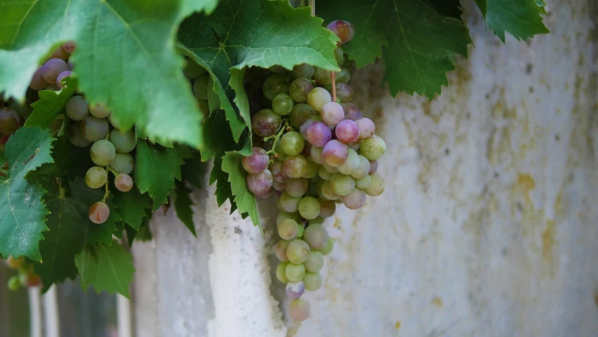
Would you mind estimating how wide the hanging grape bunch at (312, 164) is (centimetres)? Roughly 8.7 cm.
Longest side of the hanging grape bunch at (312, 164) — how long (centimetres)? Estimated 18.7 cm.
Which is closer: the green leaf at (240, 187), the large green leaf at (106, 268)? The green leaf sits closer.
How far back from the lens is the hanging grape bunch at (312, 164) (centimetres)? It's about 40.8 cm away.
